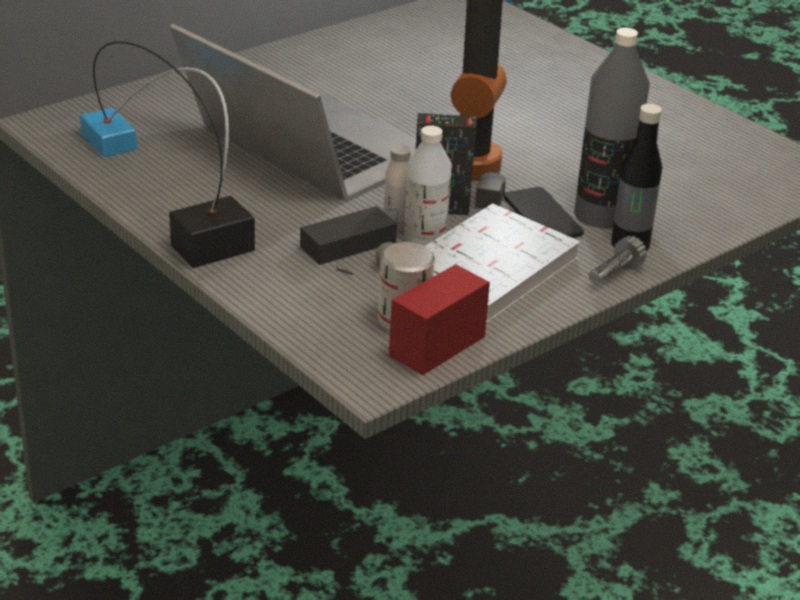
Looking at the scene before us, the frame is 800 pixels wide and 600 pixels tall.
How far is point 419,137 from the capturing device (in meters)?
2.288

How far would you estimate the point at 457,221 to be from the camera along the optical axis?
2345 mm

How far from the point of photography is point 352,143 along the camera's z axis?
8.253 feet

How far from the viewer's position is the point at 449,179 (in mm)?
2233

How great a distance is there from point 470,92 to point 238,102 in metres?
0.373

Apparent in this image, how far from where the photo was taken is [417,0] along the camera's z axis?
3.069 metres

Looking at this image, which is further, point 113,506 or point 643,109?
point 113,506

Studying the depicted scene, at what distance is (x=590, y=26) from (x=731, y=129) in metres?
2.569

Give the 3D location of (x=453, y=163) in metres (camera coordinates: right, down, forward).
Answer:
(0.082, -0.210, 2.310)

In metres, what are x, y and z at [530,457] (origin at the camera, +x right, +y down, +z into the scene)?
(0.279, 0.336, 3.211)

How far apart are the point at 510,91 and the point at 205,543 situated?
1057 millimetres

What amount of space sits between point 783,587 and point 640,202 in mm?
1053

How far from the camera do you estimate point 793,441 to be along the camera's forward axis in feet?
10.821

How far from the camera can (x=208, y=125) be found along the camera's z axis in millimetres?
2550

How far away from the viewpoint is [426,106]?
105.18 inches

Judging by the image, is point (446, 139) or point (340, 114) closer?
point (446, 139)
